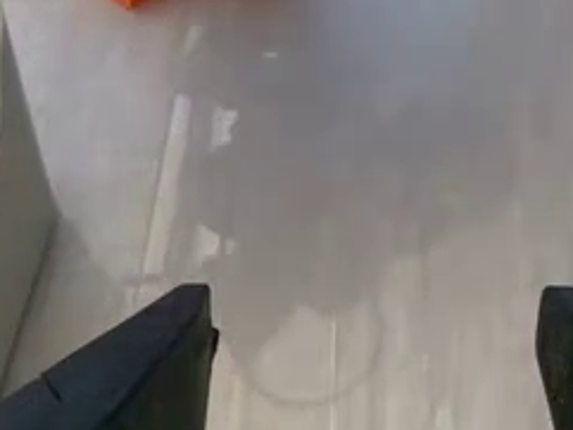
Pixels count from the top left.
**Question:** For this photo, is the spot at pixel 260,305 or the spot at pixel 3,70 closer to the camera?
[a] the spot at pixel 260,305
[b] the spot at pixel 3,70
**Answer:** b

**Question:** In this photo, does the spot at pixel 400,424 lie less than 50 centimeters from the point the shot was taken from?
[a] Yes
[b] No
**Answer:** a

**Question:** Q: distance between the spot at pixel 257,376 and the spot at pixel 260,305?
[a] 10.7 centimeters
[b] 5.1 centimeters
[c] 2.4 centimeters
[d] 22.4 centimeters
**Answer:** c

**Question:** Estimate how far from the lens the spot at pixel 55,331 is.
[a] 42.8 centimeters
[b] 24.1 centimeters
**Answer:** b

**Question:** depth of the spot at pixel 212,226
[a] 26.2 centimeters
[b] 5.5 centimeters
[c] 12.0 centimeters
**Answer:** a

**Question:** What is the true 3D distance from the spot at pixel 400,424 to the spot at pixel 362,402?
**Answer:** 1.2 centimeters.

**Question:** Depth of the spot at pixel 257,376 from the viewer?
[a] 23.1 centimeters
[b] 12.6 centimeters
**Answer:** a

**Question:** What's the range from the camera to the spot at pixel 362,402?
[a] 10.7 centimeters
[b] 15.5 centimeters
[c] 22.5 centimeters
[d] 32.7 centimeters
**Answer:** c

